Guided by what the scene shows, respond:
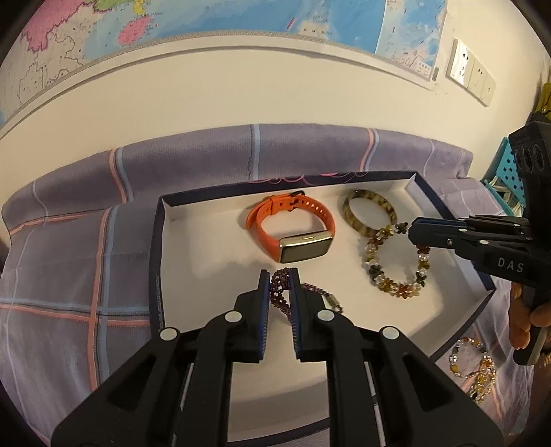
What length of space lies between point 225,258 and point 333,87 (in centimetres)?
23.1

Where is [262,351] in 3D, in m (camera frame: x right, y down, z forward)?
(-0.005, 0.048, 0.068)

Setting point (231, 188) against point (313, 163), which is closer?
point (231, 188)

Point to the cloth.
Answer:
[69, 275]

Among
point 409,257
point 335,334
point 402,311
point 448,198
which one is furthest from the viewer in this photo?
point 448,198

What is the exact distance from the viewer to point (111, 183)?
192mm

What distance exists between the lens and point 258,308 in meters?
0.09

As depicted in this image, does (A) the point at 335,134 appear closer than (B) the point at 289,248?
No

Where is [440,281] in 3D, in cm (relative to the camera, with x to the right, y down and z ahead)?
(16.7, 6.1, 16.3)

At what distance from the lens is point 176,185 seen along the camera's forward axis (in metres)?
0.23

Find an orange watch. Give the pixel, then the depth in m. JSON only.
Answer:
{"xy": [293, 227], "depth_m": 0.186}

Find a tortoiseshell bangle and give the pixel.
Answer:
(370, 213)

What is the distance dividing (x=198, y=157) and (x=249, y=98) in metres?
0.09

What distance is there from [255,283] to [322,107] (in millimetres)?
221

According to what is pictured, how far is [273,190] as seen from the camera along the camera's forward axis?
18.9 cm

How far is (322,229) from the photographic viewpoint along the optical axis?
18.8 centimetres

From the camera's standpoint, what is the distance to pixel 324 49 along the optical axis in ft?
0.57

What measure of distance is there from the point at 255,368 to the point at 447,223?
176 millimetres

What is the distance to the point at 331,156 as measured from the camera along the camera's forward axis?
26.3 centimetres

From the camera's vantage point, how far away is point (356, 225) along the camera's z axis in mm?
190

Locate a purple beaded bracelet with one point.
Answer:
(281, 292)

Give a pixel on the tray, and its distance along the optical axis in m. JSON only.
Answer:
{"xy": [157, 248], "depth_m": 0.135}
